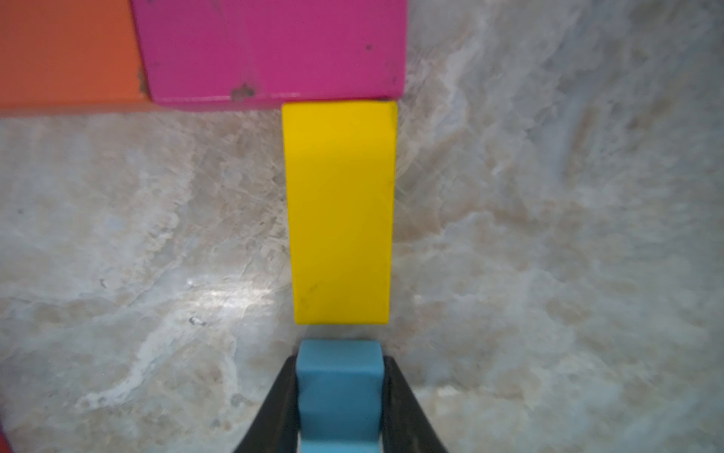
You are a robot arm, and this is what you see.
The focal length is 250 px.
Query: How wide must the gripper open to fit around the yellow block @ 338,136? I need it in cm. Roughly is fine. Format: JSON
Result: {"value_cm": 3}
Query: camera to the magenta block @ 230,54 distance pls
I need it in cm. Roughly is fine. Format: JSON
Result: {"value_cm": 6}
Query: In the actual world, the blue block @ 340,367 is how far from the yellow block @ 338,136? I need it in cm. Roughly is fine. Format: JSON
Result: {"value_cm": 6}
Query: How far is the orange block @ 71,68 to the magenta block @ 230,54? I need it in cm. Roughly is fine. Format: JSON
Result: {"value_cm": 4}
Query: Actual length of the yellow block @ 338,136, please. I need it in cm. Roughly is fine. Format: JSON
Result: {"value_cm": 6}
